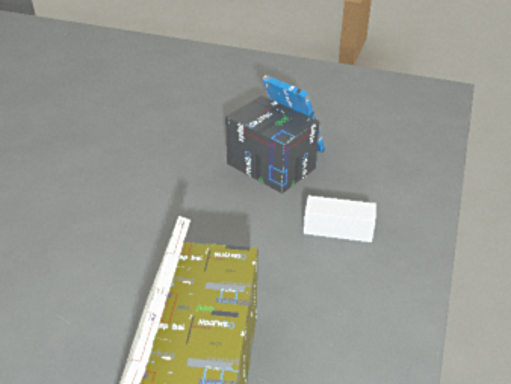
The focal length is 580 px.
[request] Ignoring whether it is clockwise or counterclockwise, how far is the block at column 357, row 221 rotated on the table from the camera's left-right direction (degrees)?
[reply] 10
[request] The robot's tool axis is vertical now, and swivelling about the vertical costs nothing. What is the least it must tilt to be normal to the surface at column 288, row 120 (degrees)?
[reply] 0
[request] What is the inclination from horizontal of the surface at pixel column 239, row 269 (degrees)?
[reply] 0
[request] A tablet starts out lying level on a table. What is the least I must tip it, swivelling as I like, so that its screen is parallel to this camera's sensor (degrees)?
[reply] 51
